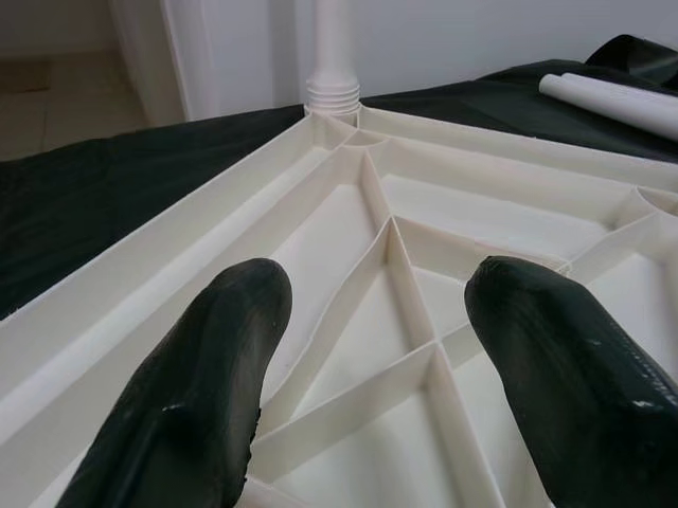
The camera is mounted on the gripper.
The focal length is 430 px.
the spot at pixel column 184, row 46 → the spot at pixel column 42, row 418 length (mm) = 389
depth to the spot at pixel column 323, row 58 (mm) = 318
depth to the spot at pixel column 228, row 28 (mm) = 446
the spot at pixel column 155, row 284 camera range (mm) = 217
